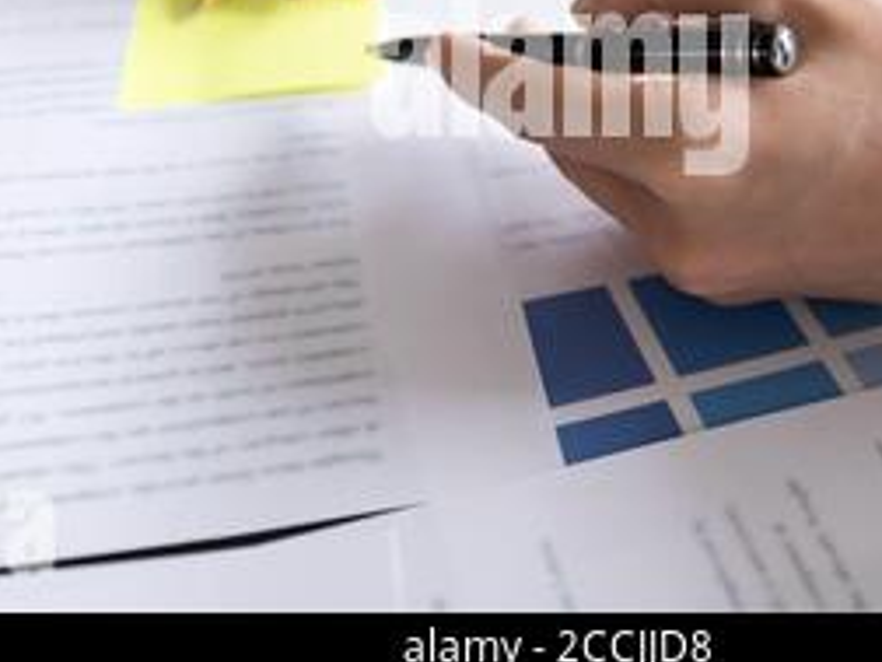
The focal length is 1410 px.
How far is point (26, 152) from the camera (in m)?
0.429
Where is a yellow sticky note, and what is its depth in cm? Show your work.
Pixel: (246, 43)
Edge pixels: (127, 57), (376, 29)
Span in pixels = √((376 - 127)² + (57 - 29)²) = 251 px
True span ≈ 8.5 cm
Distance = focal length · true span / span in pixels = 1410 · 8.5 / 251 = 47.7 cm
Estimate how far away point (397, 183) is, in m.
0.426
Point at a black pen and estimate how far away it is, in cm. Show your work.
Pixel: (645, 47)
Edge pixels: (372, 50), (799, 47)
Span in pixels = √((799 - 372)² + (50 - 47)²) = 427 px
True span ≈ 11.6 cm
Distance = focal length · true span / span in pixels = 1410 · 11.6 / 427 = 38.3 cm
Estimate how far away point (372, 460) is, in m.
0.354
